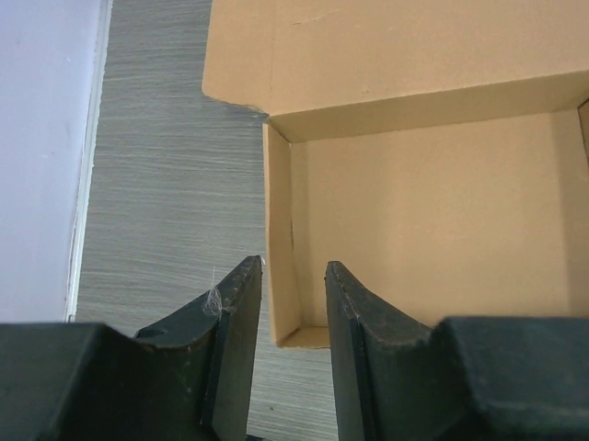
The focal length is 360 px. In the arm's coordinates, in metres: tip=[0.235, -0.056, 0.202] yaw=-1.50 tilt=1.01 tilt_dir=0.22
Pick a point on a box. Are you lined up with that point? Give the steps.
Box: pixel (426, 156)
Spot straight below the gripper: (340, 263)
Error right in the image ~ 0.078 m
Error up in the image ~ 0.097 m
Image right, in the arm's axes = (cos(yaw), sin(yaw)) = (cos(-1.50), sin(-1.50)) = (0.071, -0.997)
Image up, in the arm's axes = (-sin(yaw), cos(yaw)) = (0.997, 0.071)
Move = error right * image right + error up * image up = 0.078 * (0.071, -0.997) + 0.097 * (0.997, 0.071) = (0.102, -0.071) m
Target = tip + move = (0.235, -0.056) + (0.102, -0.071) = (0.337, -0.127) m
Length of the move = sqrt(0.102**2 + (-0.071)**2) = 0.124 m
Lined up (within 0.02 m)? 0.124 >= 0.02, so no
